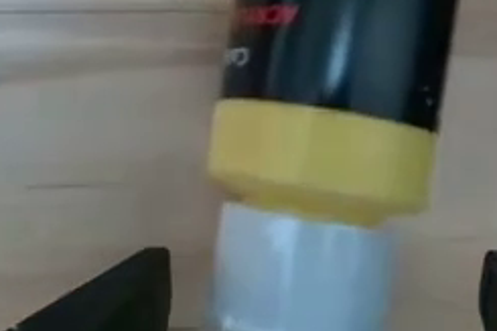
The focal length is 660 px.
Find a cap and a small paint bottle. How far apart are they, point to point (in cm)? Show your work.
Cap: pixel (307, 293), depth ≈ 9.0 cm
Small paint bottle: pixel (356, 19), depth ≈ 8.6 cm
Offset in the image plane ≈ 3.7 cm
Depth offset = 9.0 − 8.6 = 0.4 cm
Straight-line distance = √(offset in the image plane² + depth offset²) = √(3.7² + 0.4²) = 3.7 cm
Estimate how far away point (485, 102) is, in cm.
12.6
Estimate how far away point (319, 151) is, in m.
0.087
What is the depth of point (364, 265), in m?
0.091
